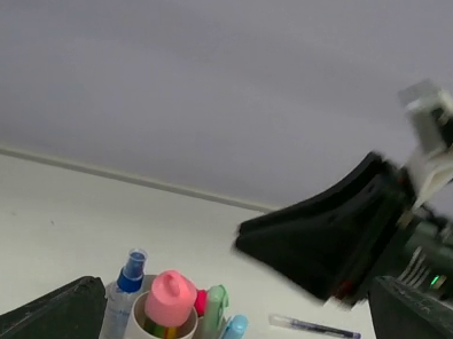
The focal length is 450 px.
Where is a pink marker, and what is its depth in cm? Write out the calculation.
Location: (171, 296)
Endpoints: (156, 336), (180, 274)
Span in the image = √((180 − 156)² + (336 − 274)²) = 66 px
Physical span ≈ 6.3 cm
Distance = focal length × physical span / span in the image = 450 × 6.3 / 66 = 43.0 cm
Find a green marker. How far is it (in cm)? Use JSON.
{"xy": [216, 304], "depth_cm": 43.1}
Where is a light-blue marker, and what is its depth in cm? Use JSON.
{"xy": [232, 329], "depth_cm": 40.1}
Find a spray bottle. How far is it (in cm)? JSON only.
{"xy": [130, 275], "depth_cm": 42.0}
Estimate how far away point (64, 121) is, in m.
0.716
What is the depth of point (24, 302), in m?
0.499
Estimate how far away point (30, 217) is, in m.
0.599
